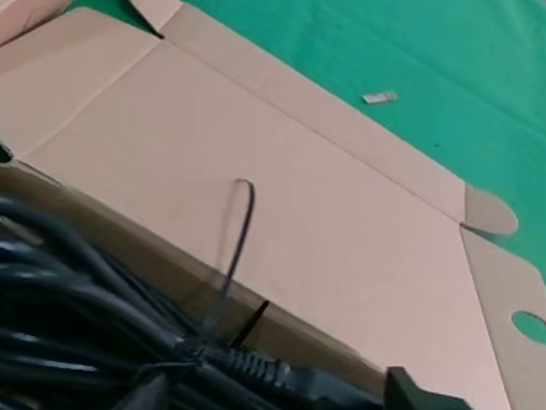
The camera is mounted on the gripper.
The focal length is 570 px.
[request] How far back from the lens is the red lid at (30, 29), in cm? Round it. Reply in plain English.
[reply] I can't answer that: there isn't a red lid in the photo.
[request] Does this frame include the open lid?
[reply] Yes
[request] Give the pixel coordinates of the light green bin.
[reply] I can't find the light green bin in this picture.
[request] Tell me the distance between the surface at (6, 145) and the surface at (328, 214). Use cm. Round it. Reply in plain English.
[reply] The 3D distance between the surface at (6, 145) and the surface at (328, 214) comes to 16 centimeters.
